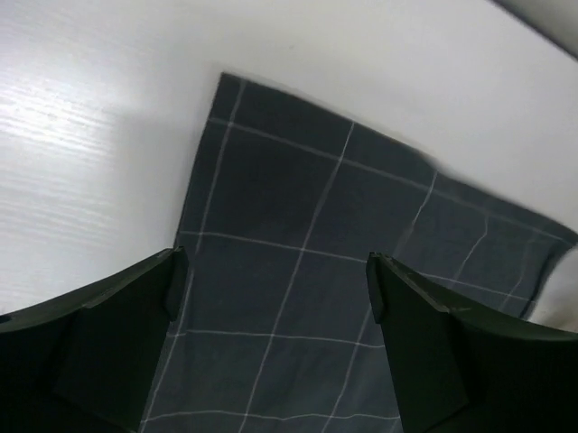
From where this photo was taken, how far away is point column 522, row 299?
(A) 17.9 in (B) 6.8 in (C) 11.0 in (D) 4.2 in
(A)

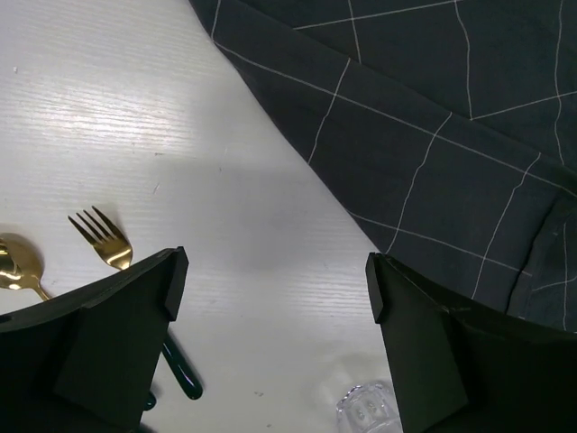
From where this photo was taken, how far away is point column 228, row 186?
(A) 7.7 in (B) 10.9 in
(B)

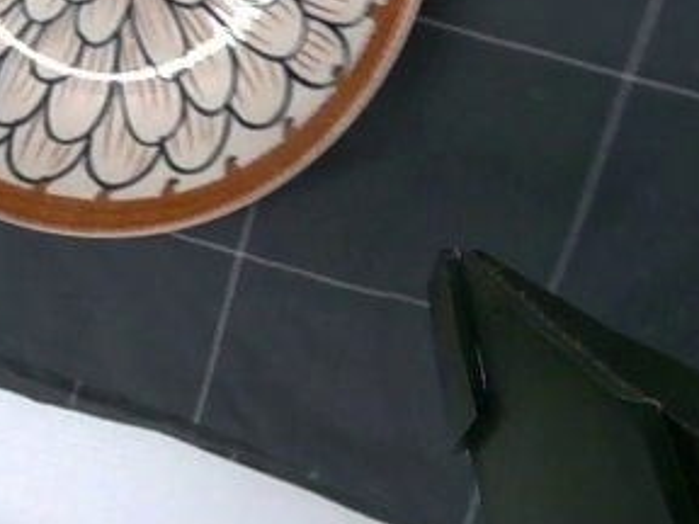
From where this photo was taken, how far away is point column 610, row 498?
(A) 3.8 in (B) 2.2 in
(A)

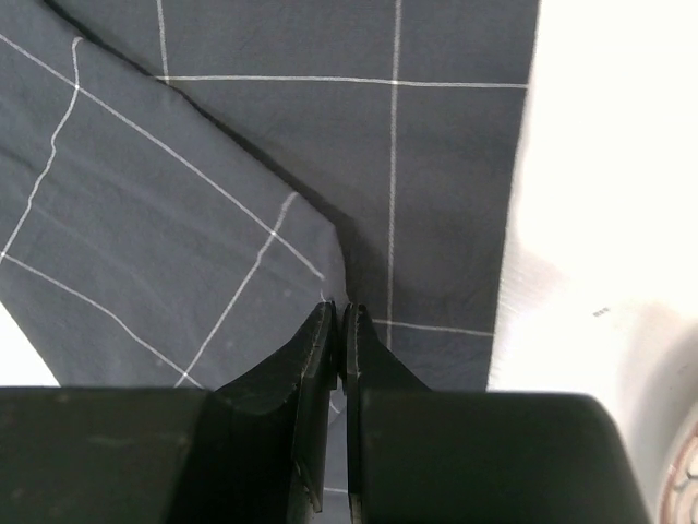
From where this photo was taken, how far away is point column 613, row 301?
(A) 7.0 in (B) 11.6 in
(A)

